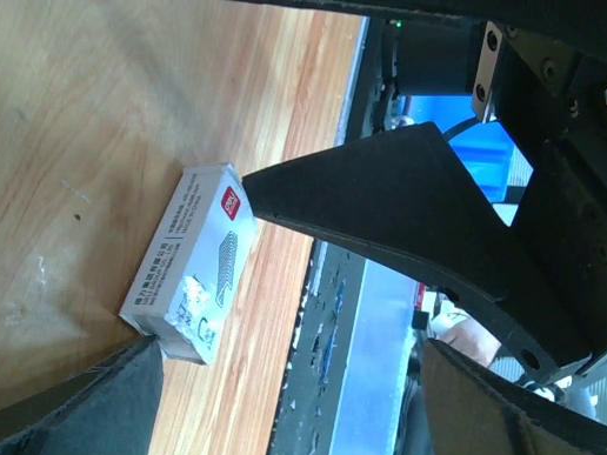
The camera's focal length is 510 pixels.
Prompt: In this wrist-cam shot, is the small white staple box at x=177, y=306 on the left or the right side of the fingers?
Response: left

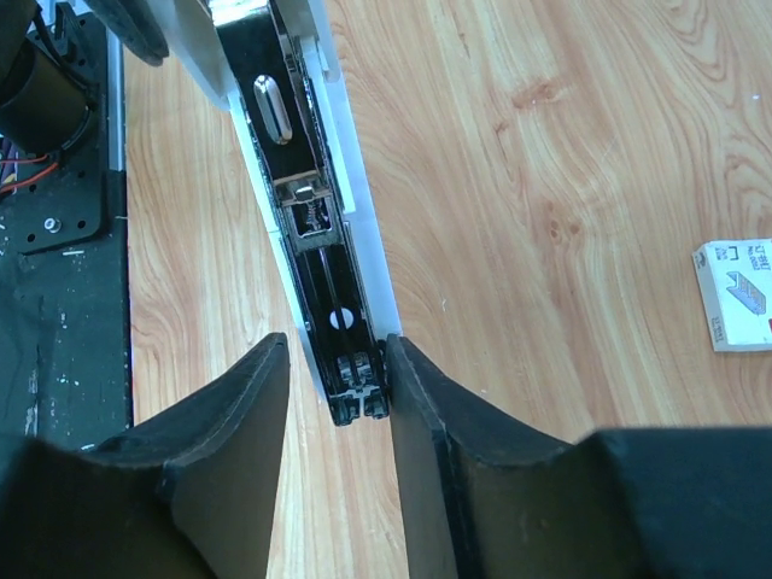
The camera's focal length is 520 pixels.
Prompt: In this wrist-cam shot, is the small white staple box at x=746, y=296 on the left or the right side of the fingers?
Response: right

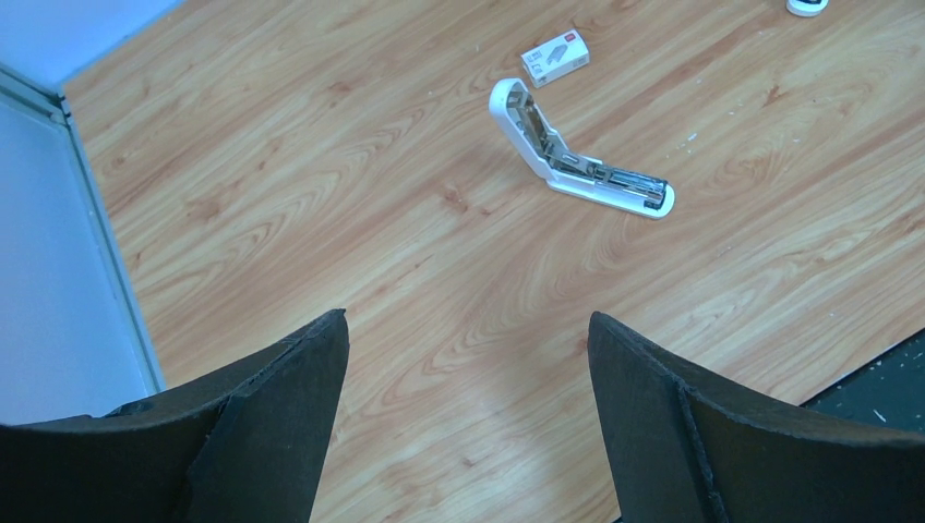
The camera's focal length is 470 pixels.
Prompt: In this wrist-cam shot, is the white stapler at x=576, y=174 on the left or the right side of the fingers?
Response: right

